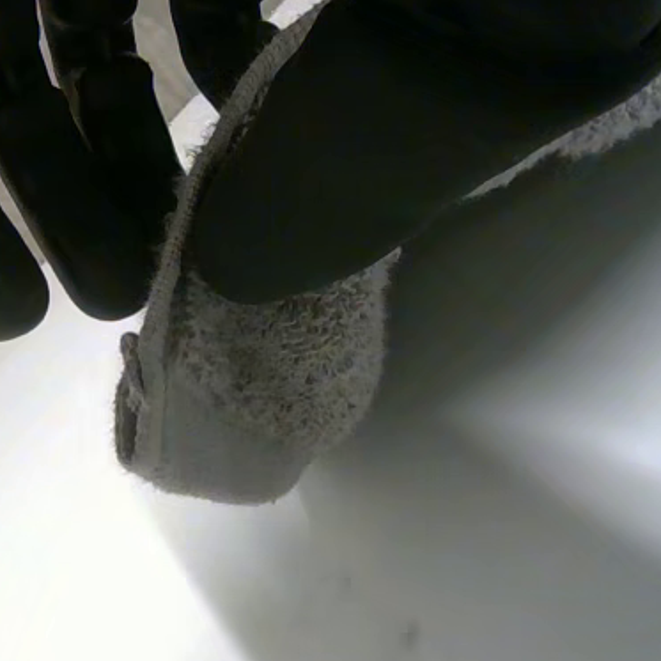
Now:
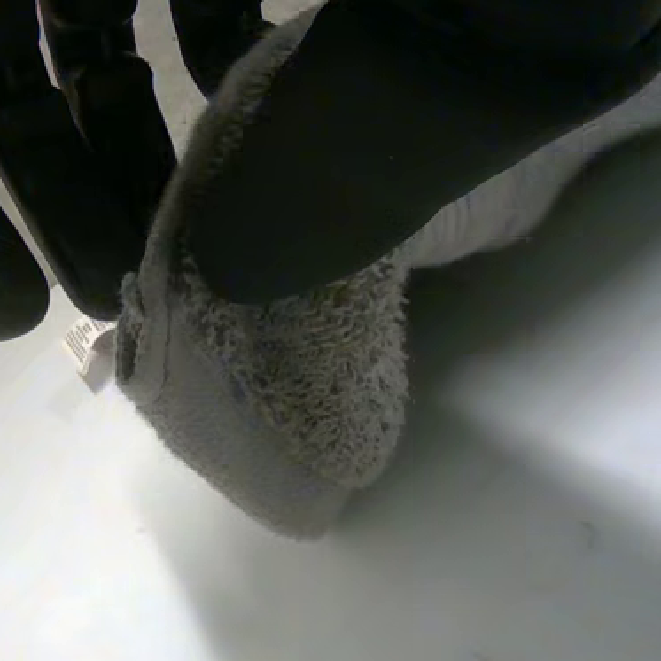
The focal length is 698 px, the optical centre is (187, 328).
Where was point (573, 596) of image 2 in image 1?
[331, 630]
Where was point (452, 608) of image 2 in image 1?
[257, 643]
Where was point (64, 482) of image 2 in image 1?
out of view
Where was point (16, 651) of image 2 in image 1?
out of view
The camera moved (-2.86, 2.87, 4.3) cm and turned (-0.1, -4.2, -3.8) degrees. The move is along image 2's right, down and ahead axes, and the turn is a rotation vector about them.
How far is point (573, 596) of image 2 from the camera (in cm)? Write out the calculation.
Same point in image 1: (331, 630)
Lens distortion: small
With the camera's turn undone = (331, 630) rotated by (0.1, 4.2, 3.8) degrees = (364, 644)
Shift in x = 364 - 573 = -209 px
Pixels from centre = 364 - 187 = 177 px
Depth = (focal length · move right - pixels from centre · move ahead) / shift = (698 · (-2.86) - 177 · 4.3) / (-209) = (-1996.28 - 761.1) / (-209) = -2757.38 / (-209) = 13.2 cm
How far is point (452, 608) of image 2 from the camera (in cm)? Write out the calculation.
Same point in image 1: (257, 643)
Lens distortion: small
With the camera's turn undone = (257, 643) rotated by (0.1, 4.2, 3.8) degrees = (288, 650)
Shift in x = 288 - 452 = -164 px
Pixels from centre = 288 - 187 = 101 px
Depth = (focal length · move right - pixels from centre · move ahead) / shift = (698 · (-2.86) - 101 · 4.3) / (-164) = (-1996.28 - 434.3) / (-164) = -2430.58 / (-164) = 14.8 cm
